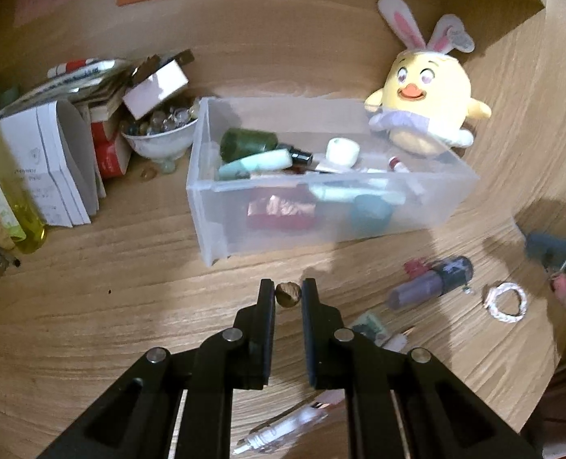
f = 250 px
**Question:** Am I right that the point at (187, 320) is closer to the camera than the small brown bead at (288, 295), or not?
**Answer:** no

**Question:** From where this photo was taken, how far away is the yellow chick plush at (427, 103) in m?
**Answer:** 0.273 m

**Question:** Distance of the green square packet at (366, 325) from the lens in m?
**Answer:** 0.151 m

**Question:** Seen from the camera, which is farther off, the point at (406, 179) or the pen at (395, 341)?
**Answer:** the point at (406, 179)

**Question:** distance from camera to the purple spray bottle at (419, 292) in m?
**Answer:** 0.163 m

